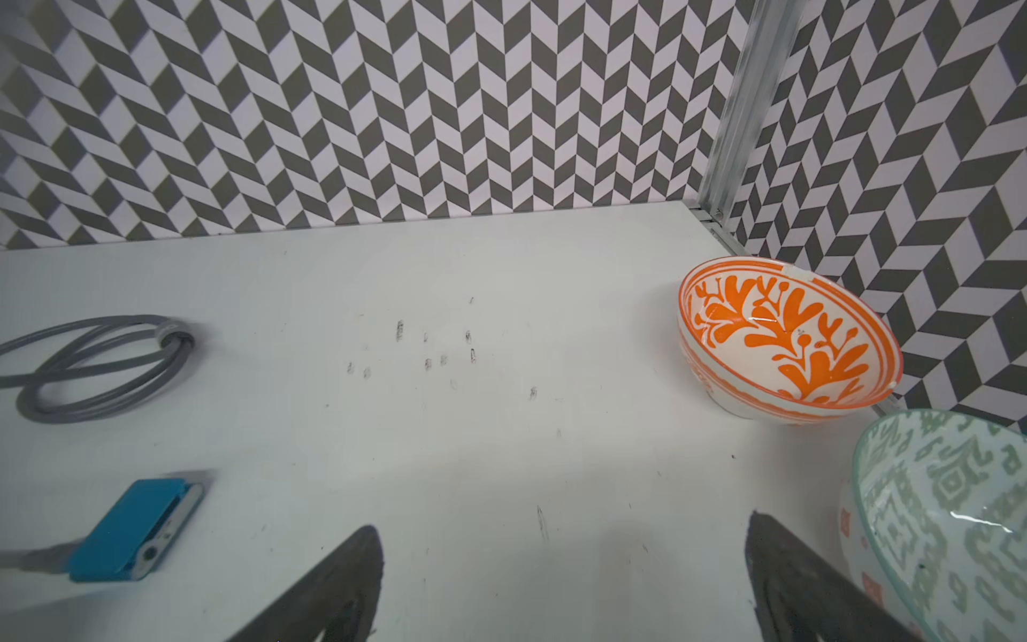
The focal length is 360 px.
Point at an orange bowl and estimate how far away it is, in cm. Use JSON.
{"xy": [788, 338], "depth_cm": 26.4}
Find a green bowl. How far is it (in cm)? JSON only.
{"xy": [956, 517], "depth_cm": 17.0}
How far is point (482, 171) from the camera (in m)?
0.381
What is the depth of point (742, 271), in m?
0.271
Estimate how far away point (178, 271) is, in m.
0.325
